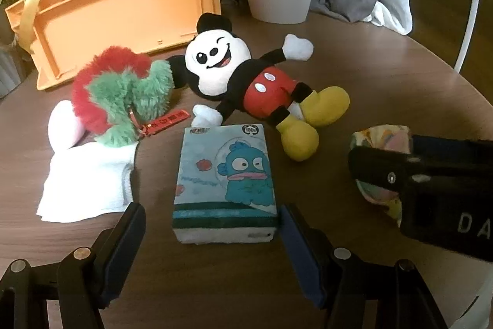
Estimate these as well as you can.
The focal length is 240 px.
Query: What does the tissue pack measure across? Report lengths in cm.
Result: 5.0 cm
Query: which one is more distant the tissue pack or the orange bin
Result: the orange bin
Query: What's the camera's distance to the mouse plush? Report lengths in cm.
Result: 18.5 cm
